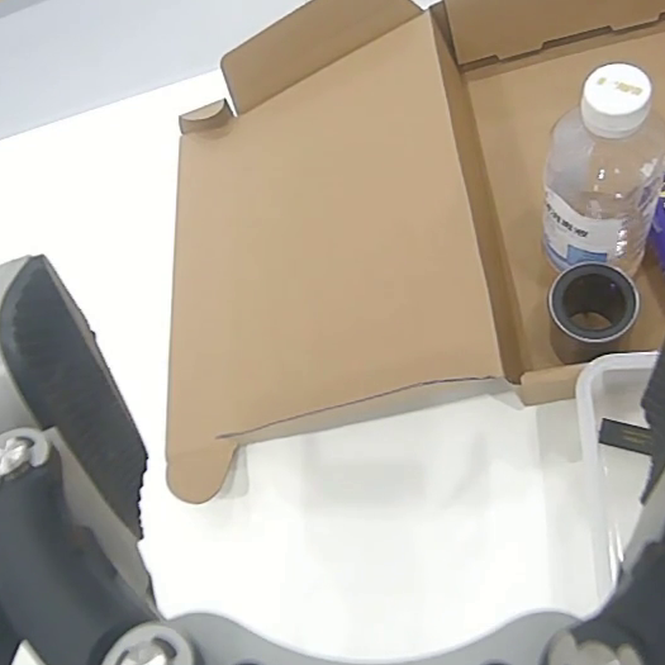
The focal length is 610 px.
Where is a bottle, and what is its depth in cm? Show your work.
Location: (606, 161)
Opposite edges: (549, 157), (660, 180)
Size in pixels = √((660 − 549)² + (180 − 157)²) = 113 px
Physical size ≈ 5.6 cm
Distance = focal length × physical size ÷ size in pixels = 610 × 5.6 ÷ 113 = 30.2 cm
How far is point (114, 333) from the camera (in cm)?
52.3
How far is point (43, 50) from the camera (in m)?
2.16
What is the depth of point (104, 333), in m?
0.53
